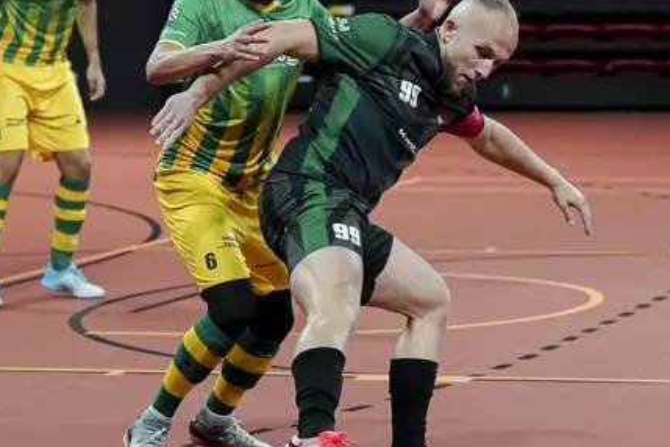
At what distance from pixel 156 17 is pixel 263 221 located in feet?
71.9

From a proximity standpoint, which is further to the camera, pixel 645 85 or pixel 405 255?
pixel 645 85

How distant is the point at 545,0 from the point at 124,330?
15.7 metres

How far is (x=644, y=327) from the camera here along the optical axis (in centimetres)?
931

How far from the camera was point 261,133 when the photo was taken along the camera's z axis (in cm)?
664

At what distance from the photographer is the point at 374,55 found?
604 centimetres

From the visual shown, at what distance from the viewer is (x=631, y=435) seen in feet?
22.8

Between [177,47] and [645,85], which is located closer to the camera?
[177,47]

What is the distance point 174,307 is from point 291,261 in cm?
430

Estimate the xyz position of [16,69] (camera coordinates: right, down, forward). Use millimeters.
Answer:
(-1662, -803, 10600)

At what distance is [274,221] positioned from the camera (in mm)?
6064

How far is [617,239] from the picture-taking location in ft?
41.7

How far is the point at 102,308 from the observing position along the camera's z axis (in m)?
10.2

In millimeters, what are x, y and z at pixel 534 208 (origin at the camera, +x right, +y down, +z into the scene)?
(1437, -107, 14687)

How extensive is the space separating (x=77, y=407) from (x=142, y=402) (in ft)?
0.83

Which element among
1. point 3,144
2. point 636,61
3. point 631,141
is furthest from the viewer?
point 636,61

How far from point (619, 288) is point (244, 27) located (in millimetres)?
5091

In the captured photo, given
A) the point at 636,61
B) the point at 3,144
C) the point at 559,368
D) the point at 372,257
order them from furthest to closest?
the point at 636,61
the point at 3,144
the point at 559,368
the point at 372,257

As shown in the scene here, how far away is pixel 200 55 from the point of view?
5855mm

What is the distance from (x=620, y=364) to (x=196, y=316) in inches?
94.1

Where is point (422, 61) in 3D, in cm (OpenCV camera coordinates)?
(26, -48, 608)

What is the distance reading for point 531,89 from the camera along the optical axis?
25.5 metres

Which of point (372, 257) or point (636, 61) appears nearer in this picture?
point (372, 257)
